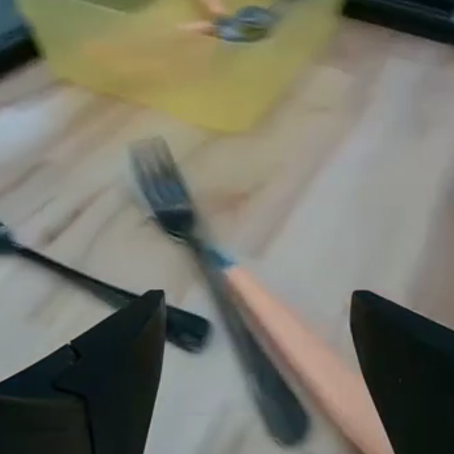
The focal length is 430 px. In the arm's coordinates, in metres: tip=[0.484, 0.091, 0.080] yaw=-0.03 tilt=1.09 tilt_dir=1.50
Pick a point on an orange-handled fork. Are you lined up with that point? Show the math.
Orange-handled fork: at (302, 357)
Going straight down, the gripper lands at: (233, 421)
Error right in the image ≈ 0.029 m
Error up in the image ≈ 0.024 m
Image right, in the arm's axes = (cos(yaw), sin(yaw)) = (cos(-0.03), sin(-0.03)) = (1.000, -0.030)
Image up, in the arm's axes = (-sin(yaw), cos(yaw)) = (0.030, 1.000)
Move = error right × image right + error up × image up = 0.029 × (1.000, -0.030) + 0.024 × (0.030, 1.000) = (0.030, 0.023) m
New position = tip + move = (0.484, 0.091) + (0.030, 0.023) = (0.514, 0.114) m
Length of the move = √(0.030² + 0.023²) = 0.038 m
Lined up (within 0.02 m)? 0.038 ≥ 0.02, so no
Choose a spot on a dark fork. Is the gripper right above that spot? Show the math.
Dark fork: at (248, 357)
Going straight down, the gripper lands at: (233, 421)
Error right in the image ≈ 0.007 m
Error up in the image ≈ 0.027 m
Image right, in the arm's axes = (cos(yaw), sin(yaw)) = (cos(-0.03), sin(-0.03)) = (1.000, -0.030)
Image up, in the arm's axes = (-sin(yaw), cos(yaw)) = (0.030, 1.000)
Move = error right × image right + error up × image up = 0.007 × (1.000, -0.030) + 0.027 × (0.030, 1.000) = (0.008, 0.027) m
New position = tip + move = (0.484, 0.091) + (0.008, 0.027) = (0.492, 0.118) m
Length of the move = √(0.008² + 0.027²) = 0.028 m
Lined up (within 0.02 m)? 0.028 ≥ 0.02, so no
